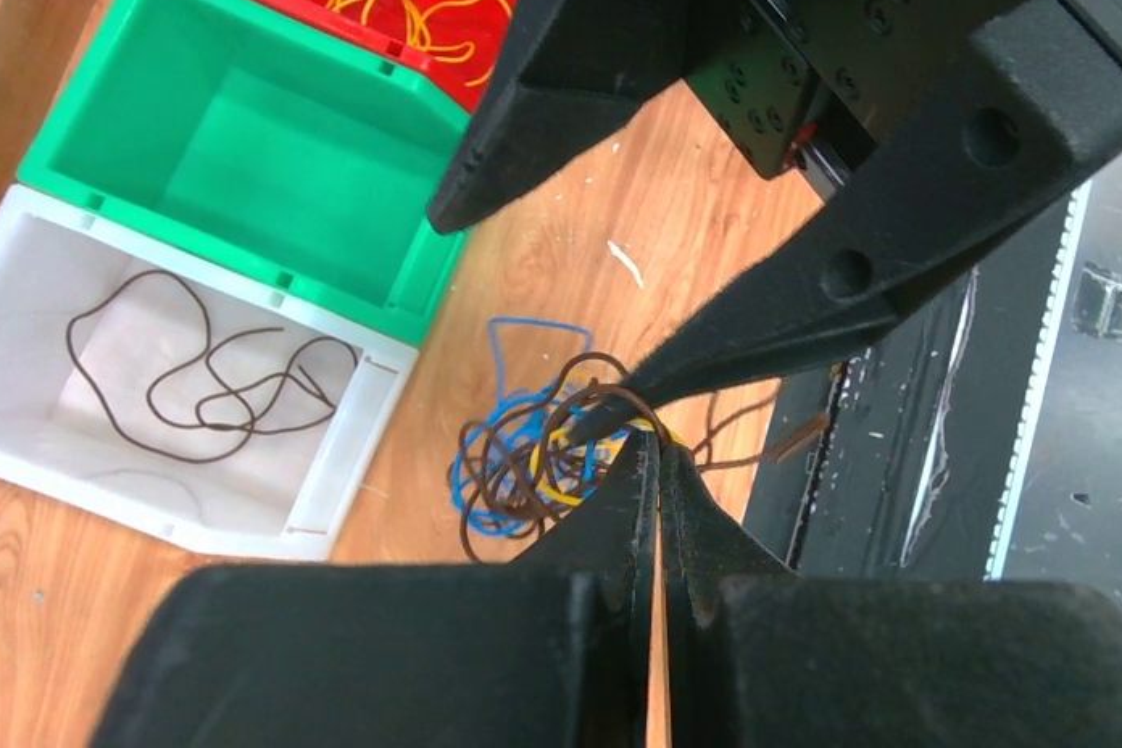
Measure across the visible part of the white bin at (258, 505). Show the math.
Real size: about 11.9 cm
Opposite edges: (107, 516), (211, 265)
Size in the image = sqrt((211 - 107)^2 + (516 - 265)^2) = 272 px
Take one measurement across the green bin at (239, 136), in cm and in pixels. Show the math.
Real size: about 12.0 cm
Opposite edges: (218, 263), (315, 29)
Size in the image = sqrt((315 - 218)^2 + (263 - 29)^2) = 253 px
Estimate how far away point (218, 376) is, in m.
0.375
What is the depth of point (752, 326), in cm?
12.9
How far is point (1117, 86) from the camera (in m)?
0.083
